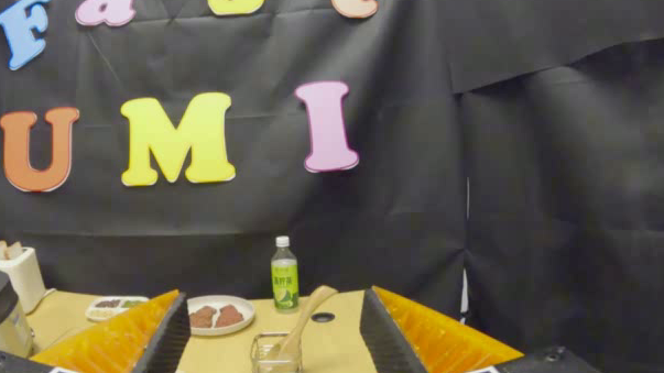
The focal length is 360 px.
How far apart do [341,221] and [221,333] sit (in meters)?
0.522

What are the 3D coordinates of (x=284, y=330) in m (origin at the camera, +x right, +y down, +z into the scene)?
(-0.086, 0.347, 0.683)

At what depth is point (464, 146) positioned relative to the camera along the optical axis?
1.081 m

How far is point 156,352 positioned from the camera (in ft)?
0.315

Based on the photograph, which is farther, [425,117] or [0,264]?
[425,117]

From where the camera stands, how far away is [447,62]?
1066 mm

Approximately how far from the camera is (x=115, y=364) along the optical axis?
0.262 feet

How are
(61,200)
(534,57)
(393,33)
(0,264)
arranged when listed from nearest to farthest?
1. (0,264)
2. (534,57)
3. (61,200)
4. (393,33)

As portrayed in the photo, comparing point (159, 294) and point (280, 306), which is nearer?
point (280, 306)

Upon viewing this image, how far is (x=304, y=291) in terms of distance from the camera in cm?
103.3

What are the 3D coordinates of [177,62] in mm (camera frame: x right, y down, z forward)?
(-454, -424, 922)

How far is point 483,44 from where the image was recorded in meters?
0.901

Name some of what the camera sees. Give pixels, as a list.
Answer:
- wooden spoon [300, 309]

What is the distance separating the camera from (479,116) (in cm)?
99.8

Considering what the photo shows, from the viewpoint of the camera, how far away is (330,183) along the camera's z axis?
1.021 metres

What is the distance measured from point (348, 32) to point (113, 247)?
3.437 feet

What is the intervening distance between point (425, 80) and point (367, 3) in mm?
350

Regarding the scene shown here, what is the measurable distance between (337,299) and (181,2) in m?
1.099
